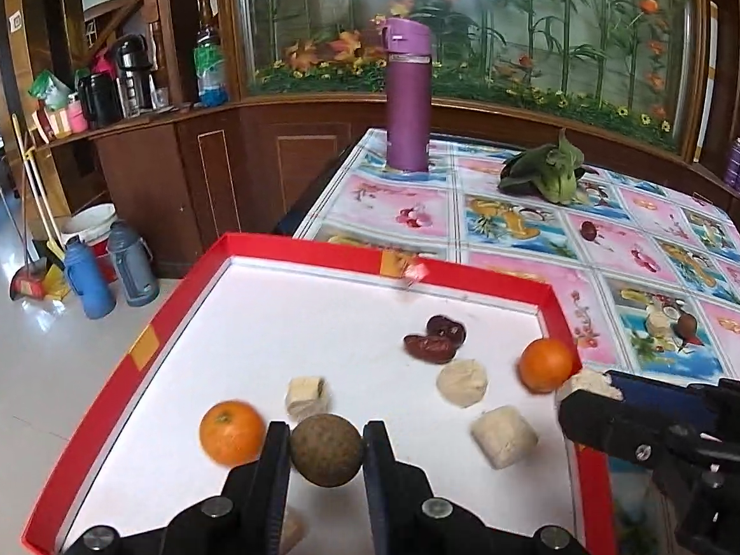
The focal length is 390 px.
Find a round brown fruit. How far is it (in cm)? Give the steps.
Location: (326, 446)
Opposite edges: (326, 414), (326, 487)
Size in pixels = 487 - 414 = 73 px
Actual size ≈ 2.2 cm
Distance from the camera = focal length · actual size / size in pixels = 390 · 2.2 / 73 = 11.8 cm
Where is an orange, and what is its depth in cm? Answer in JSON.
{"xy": [230, 432], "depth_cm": 17.0}
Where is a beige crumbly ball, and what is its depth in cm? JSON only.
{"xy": [463, 377], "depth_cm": 20.6}
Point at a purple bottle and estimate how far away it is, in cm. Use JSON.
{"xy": [407, 38], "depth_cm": 38.4}
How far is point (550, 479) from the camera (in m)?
0.174
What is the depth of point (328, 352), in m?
0.243
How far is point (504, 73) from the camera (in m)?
1.030
